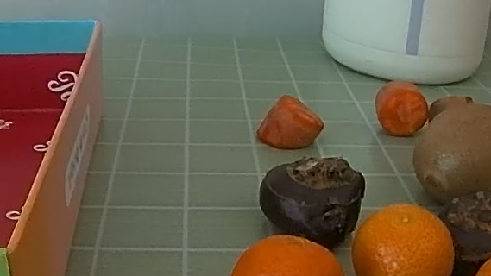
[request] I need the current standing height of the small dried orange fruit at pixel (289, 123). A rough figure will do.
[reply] Approx. 2 cm.
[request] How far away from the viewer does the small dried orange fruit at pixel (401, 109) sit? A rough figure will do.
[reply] Approx. 36 cm.
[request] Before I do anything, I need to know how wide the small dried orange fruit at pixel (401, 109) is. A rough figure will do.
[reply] Approx. 3 cm.
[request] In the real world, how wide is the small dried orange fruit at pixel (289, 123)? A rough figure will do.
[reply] Approx. 3 cm.
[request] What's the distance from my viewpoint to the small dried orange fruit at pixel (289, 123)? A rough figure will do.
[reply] Approx. 34 cm.
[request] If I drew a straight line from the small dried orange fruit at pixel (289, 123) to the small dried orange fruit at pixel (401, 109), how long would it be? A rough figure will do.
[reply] Approx. 7 cm.
